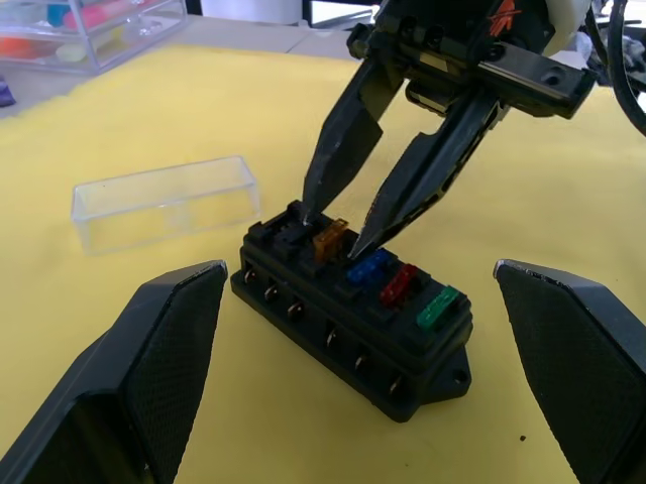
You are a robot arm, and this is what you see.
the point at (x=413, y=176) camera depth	13.3 centimeters
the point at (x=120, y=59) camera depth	48.9 centimeters
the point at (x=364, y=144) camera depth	16.2 centimeters
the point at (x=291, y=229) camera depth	16.0 centimeters
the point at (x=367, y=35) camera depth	15.4 centimeters
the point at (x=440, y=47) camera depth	13.1 centimeters
